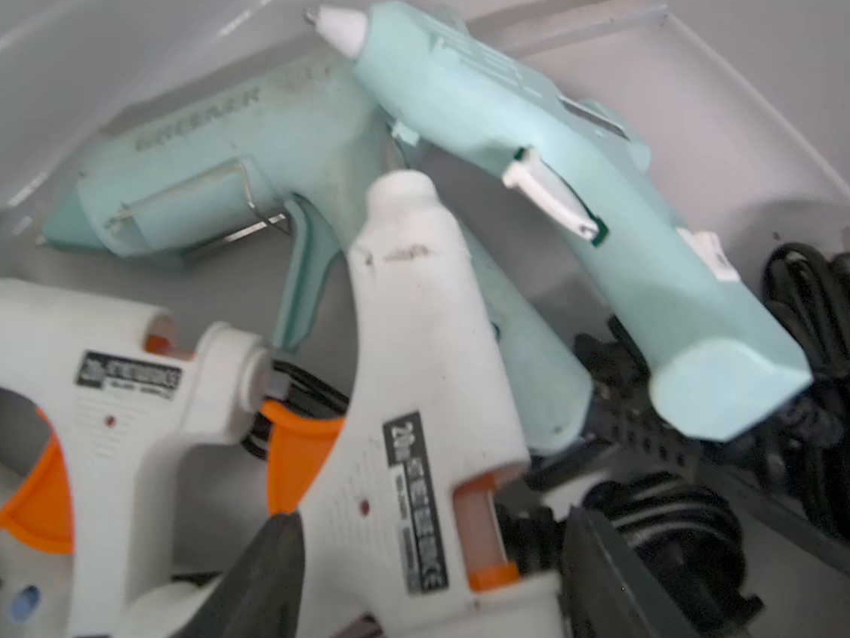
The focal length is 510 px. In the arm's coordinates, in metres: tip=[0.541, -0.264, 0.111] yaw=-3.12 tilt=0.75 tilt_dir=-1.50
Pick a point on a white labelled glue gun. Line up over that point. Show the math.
White labelled glue gun: at (414, 385)
Where the gripper would land: (433, 532)
Gap right in the picture ≈ -0.004 m
Gap up in the picture ≈ 0.025 m
Picture right, in the arm's axes = (cos(yaw), sin(yaw)) = (cos(-3.12), sin(-3.12)) = (-1.000, -0.022)
Picture up, in the arm's axes = (-sin(yaw), cos(yaw)) = (0.022, -1.000)
Move = gap right · picture right + gap up · picture up = -0.004 · (-1.000, -0.022) + 0.025 · (0.022, -1.000) = (0.005, -0.025) m
Target = tip + move = (0.541, -0.264) + (0.005, -0.025) = (0.546, -0.289) m
Distance to move = √(0.005² + (-0.025)²) = 0.025 m
Lined up before moving (within 0.02 m)? 0.025 ≥ 0.02, so no
